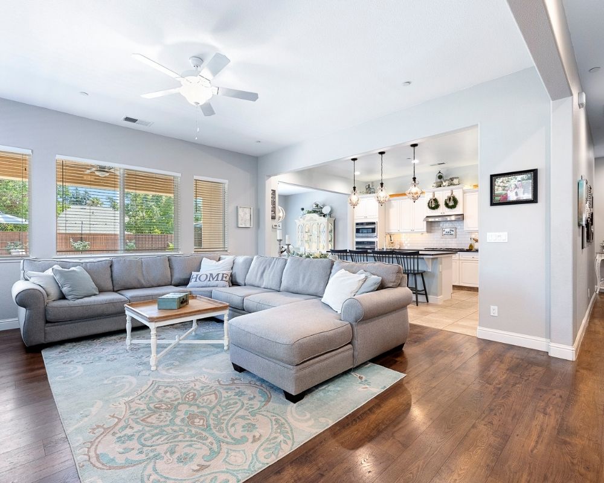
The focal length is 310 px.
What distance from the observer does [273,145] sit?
5797 millimetres

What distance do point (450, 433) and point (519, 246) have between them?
2.29 metres

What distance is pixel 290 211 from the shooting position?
11.2m

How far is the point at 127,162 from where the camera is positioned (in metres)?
4.88

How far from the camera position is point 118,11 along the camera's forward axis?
2.41 m

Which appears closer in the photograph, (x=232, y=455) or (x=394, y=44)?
(x=232, y=455)

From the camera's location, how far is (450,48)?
284 cm

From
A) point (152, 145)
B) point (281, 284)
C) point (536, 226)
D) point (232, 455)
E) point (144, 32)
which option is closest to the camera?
point (232, 455)

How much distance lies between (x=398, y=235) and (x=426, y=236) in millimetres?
738

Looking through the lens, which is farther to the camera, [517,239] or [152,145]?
[152,145]

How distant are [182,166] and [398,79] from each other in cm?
379

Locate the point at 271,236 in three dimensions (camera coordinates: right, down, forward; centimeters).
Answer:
(-63, -11, 647)

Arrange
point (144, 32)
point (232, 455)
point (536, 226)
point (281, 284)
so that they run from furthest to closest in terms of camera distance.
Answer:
point (281, 284) → point (536, 226) → point (144, 32) → point (232, 455)

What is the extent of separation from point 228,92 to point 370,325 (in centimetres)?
257

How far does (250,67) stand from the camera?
3186mm

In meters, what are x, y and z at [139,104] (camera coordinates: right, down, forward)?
(-2.10, -1.77, 4.04)

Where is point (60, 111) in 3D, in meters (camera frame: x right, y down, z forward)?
(-3.28, -1.77, 4.24)

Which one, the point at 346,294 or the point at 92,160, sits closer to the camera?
the point at 346,294

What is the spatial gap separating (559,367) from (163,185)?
5.69 meters

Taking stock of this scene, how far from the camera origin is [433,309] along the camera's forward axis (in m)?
4.97

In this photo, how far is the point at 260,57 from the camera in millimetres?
3010

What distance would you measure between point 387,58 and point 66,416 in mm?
3841

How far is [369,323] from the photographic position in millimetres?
2697
